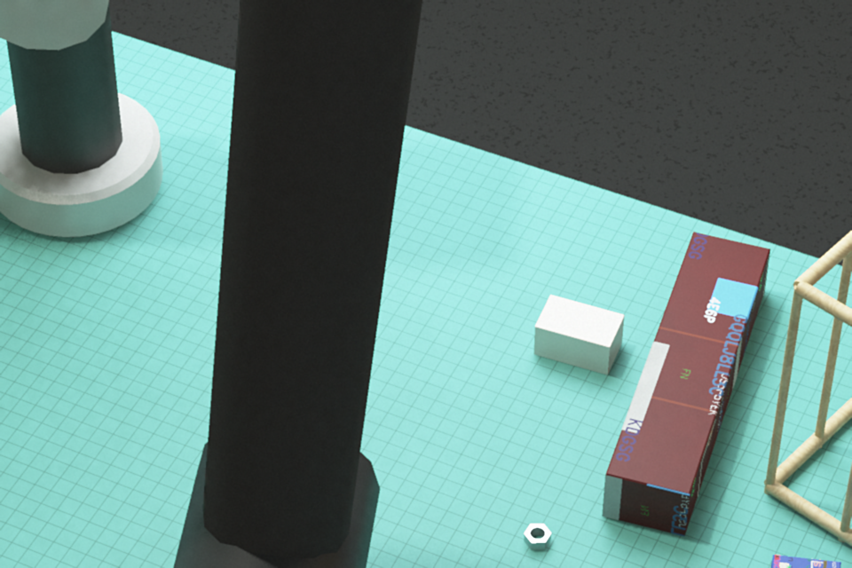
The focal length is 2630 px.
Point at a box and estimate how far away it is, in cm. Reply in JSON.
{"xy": [686, 385], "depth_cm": 146.9}
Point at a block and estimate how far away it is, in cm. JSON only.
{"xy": [579, 335], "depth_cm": 151.3}
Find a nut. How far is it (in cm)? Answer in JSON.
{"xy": [535, 542], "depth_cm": 142.8}
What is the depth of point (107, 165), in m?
1.596
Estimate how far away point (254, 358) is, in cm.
114.8
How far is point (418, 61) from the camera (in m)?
2.704
